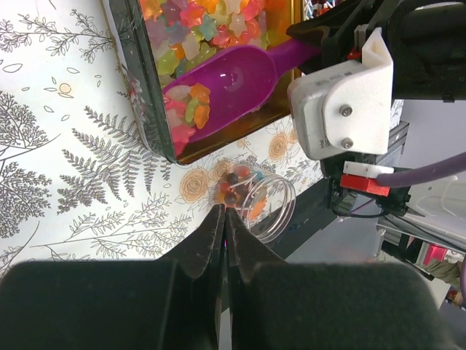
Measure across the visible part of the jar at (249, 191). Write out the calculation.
Physical size ≈ 10.1 cm
Edge pixels: (225, 172), (288, 222)
Size in pixels = √((288 − 225)² + (222 − 172)²) = 80 px
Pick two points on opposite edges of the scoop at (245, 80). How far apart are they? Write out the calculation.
Physical size ≈ 5.7 cm
Edge pixels: (228, 48), (260, 106)
Size in pixels = √((260 − 228)² + (106 − 48)²) = 66 px
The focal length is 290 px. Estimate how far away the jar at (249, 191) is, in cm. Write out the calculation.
Distance from the camera = focal length × physical size / size in pixels = 290 × 10.1 / 80 = 36.6 cm
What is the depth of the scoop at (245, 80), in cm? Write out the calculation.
Distance from the camera = focal length × physical size / size in pixels = 290 × 5.7 / 66 = 25.0 cm
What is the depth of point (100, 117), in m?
0.231
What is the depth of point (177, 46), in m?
0.236
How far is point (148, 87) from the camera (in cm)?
19.8
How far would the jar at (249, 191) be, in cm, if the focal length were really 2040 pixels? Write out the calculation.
Distance from the camera = focal length × physical size / size in pixels = 2040 × 10.1 / 80 = 257.6 cm
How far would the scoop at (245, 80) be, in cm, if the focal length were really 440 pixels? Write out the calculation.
Distance from the camera = focal length × physical size / size in pixels = 440 × 5.7 / 66 = 38.0 cm
